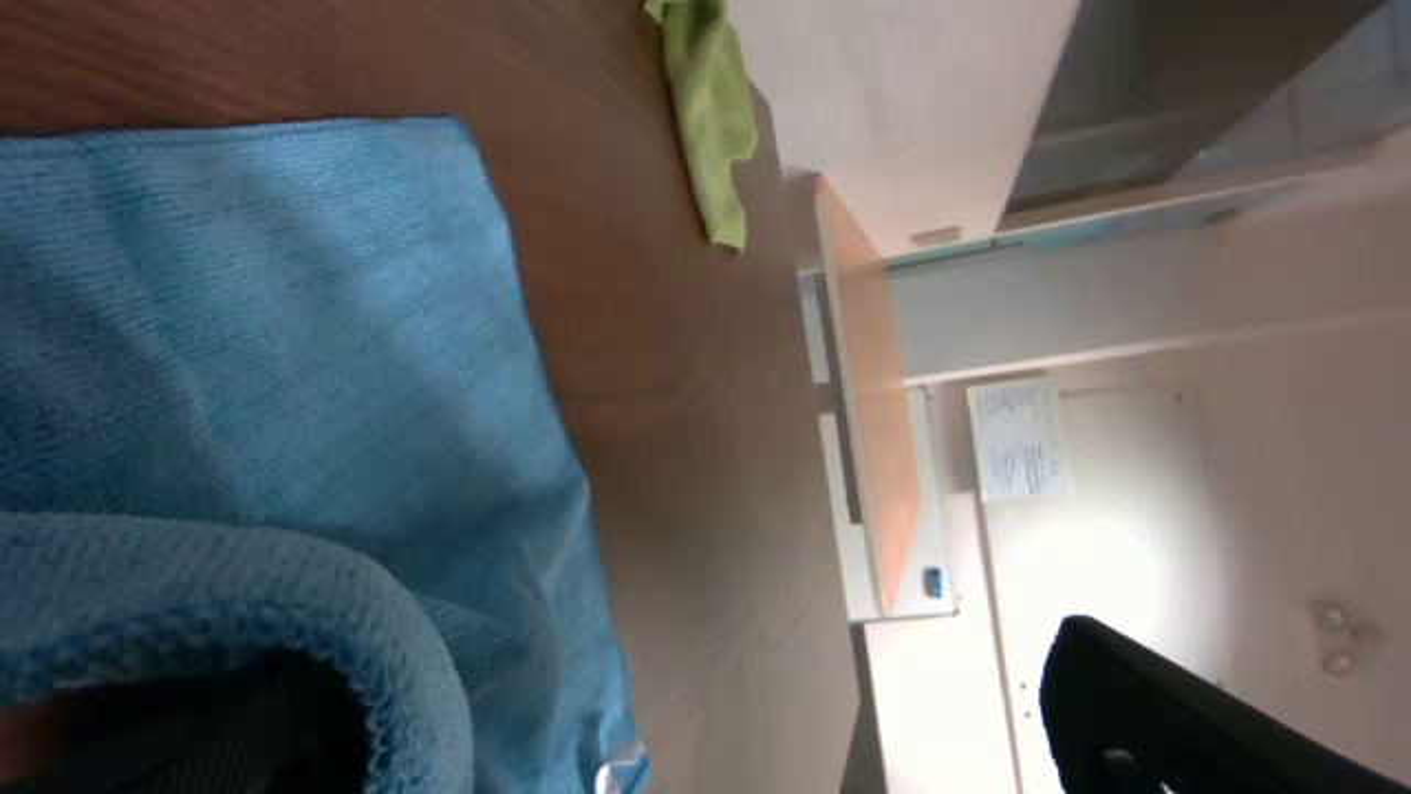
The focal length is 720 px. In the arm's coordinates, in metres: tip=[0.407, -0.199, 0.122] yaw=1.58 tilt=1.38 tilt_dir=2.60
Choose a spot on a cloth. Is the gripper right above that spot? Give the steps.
Cloth: at (292, 475)
Spot straight below the gripper: (46, 692)
Error right in the picture ≈ 0.031 m
Error up in the picture ≈ 0.057 m
Picture right, in the arm's axes = (cos(yaw), sin(yaw)) = (cos(1.58), sin(1.58)) = (-0.009, 1.000)
Picture up, in the arm's axes = (-sin(yaw), cos(yaw)) = (-1.000, -0.009)
Move = error right · picture right + error up · picture up = 0.031 · (-0.009, 1.000) + 0.057 · (-1.000, -0.009) = (-0.057, 0.030) m
Target = tip + move = (0.407, -0.199) + (-0.057, 0.030) = (0.350, -0.169) m
Distance to move = √((-0.057)² + 0.030²) = 0.064 m
Lined up (within 0.02 m)? 0.064 ≥ 0.02, so no
